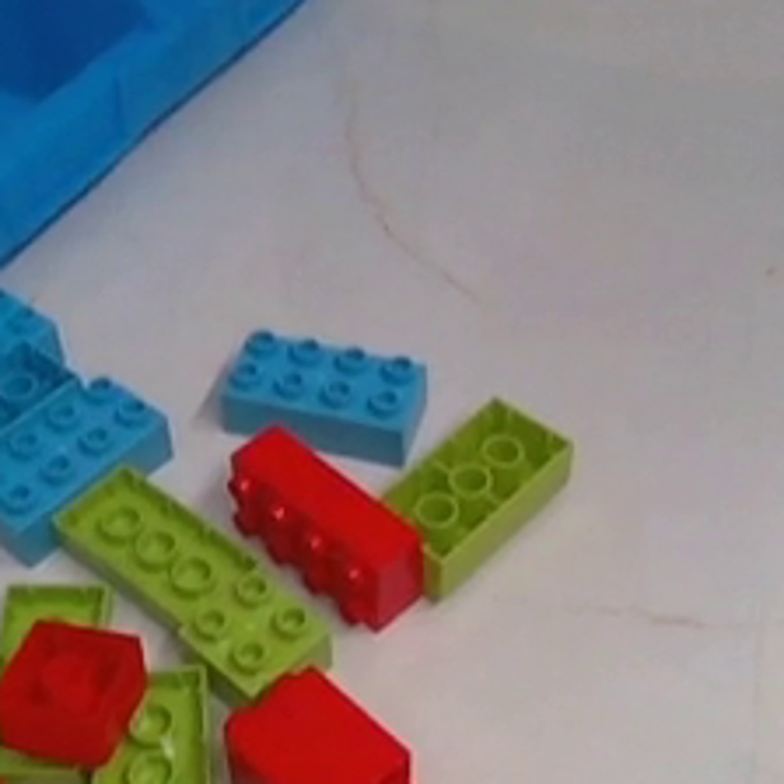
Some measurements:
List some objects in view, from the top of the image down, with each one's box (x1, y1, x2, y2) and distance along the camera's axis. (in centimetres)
- blue toy brick: [220, 332, 427, 466], 44.9 cm
- green toy brick: [385, 399, 574, 598], 42.5 cm
- red toy brick: [228, 427, 424, 630], 39.6 cm
- green toy brick: [56, 469, 332, 704], 41.1 cm

